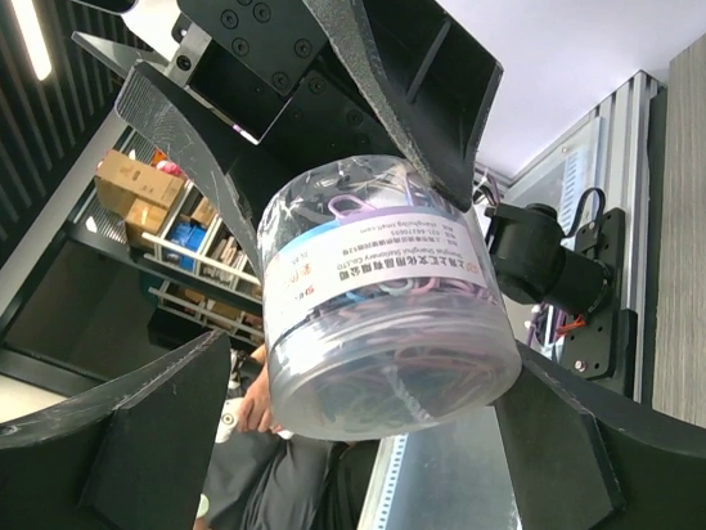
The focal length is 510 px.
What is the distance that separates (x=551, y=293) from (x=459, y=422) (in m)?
0.280

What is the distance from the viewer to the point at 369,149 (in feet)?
0.656

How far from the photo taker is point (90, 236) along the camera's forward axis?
361.3cm

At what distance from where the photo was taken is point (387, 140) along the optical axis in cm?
19.7

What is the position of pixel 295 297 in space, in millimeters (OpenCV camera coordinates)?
(-13, 7, 113)

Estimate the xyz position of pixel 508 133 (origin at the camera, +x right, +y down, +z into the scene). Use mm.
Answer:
(249, -210, 801)

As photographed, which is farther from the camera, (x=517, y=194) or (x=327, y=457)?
(x=327, y=457)

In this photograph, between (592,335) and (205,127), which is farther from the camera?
(592,335)

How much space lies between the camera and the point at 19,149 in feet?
10.299

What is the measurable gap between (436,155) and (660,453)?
86 mm

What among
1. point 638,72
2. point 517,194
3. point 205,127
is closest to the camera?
point 205,127

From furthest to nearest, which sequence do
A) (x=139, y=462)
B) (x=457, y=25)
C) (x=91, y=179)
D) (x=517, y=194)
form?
(x=91, y=179), (x=517, y=194), (x=457, y=25), (x=139, y=462)

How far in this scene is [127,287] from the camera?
3.785m

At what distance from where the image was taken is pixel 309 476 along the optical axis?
113.0 cm

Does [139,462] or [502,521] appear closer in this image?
[139,462]

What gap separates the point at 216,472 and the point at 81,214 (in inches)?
122.76

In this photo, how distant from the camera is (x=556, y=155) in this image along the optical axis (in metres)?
0.761

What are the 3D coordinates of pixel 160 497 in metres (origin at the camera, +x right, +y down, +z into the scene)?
(-0.038, 0.046, 0.099)

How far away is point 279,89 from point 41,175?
13.004ft

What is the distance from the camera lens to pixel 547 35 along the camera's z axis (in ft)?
2.090

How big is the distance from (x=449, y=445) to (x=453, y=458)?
23mm

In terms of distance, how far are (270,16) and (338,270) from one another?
11.6 centimetres

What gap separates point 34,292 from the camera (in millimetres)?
3501
